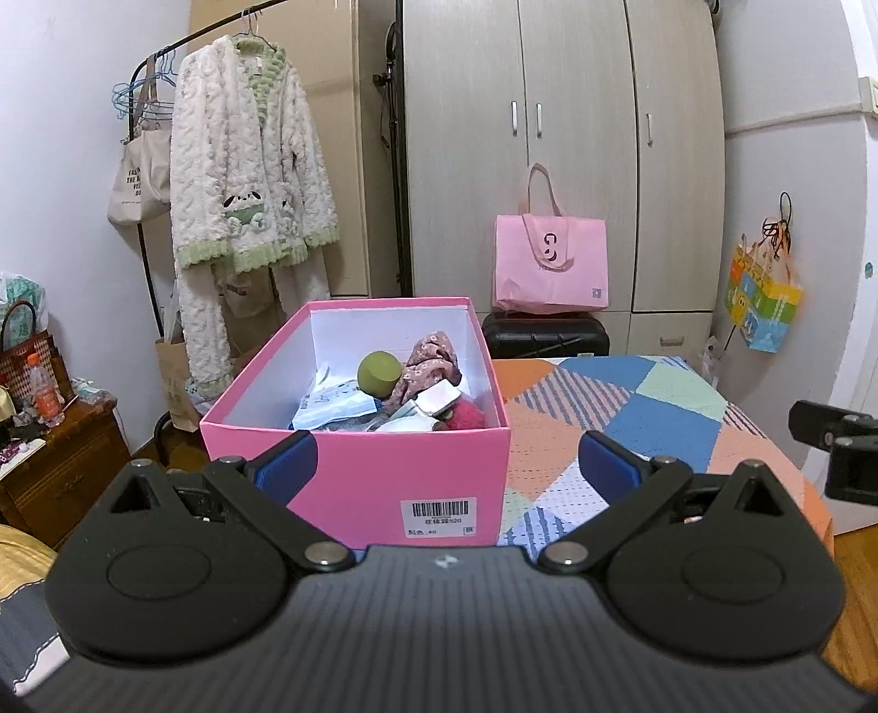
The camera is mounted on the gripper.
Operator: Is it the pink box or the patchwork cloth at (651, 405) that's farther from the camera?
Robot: patchwork cloth
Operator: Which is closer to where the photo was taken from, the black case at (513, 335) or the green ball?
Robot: green ball
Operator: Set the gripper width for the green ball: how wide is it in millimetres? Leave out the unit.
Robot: 37
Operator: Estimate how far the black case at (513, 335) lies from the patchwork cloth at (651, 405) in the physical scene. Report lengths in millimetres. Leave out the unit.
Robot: 631
